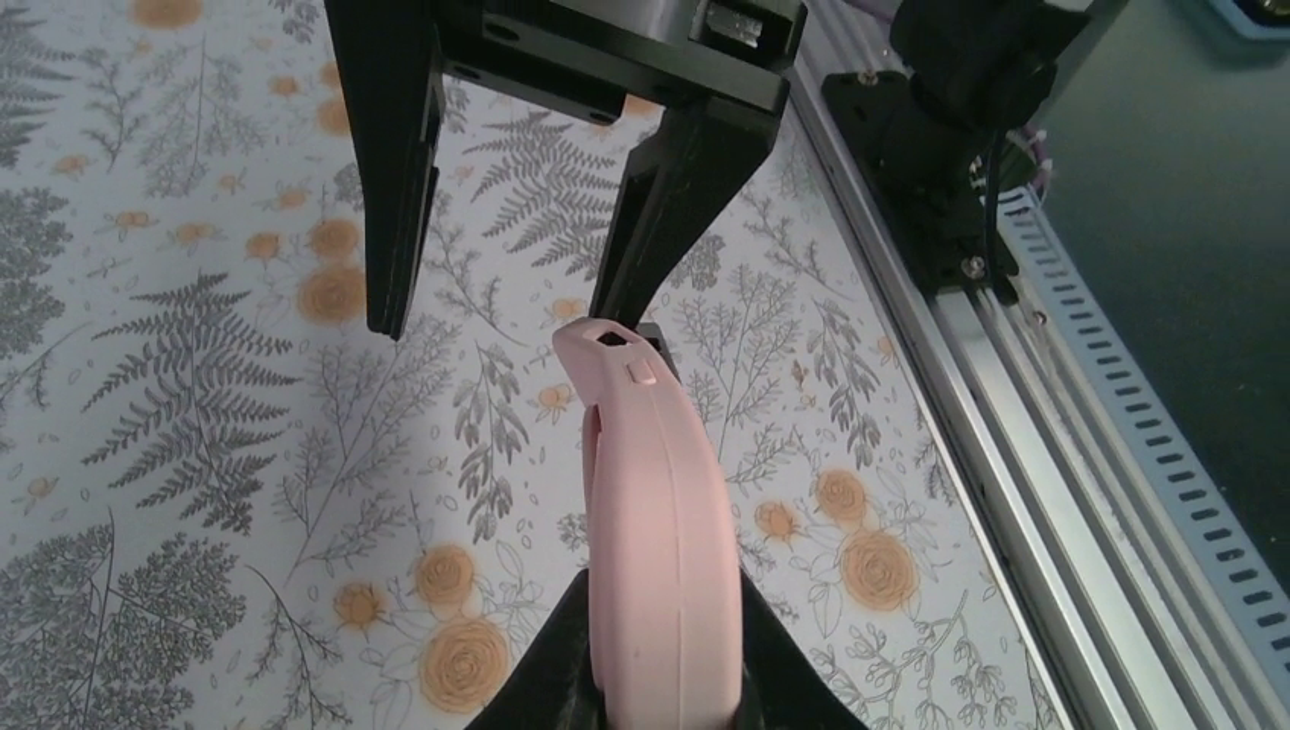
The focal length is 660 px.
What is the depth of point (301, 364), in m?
0.35
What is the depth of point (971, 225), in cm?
43.3
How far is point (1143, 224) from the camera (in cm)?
46.7
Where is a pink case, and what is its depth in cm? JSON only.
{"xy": [660, 523], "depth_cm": 6.4}
